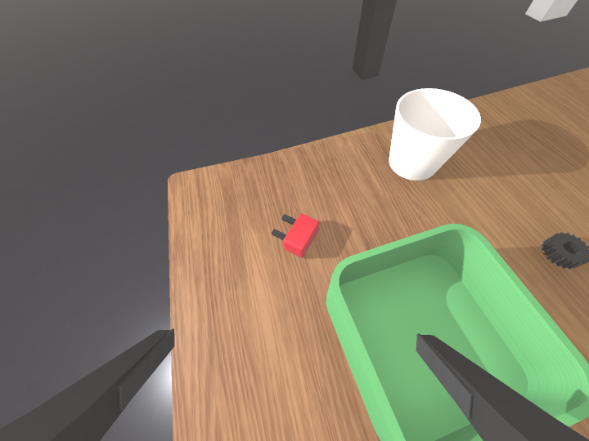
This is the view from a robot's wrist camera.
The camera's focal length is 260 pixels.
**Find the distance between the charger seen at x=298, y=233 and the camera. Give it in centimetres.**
27.6 centimetres

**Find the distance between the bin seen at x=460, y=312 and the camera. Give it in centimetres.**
24.9 centimetres

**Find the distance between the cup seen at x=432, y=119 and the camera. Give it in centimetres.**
33.1 centimetres

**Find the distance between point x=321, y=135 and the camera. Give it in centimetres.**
149.3 centimetres

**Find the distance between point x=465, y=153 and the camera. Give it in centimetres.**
36.1 centimetres

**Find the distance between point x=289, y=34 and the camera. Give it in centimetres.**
213.1 centimetres

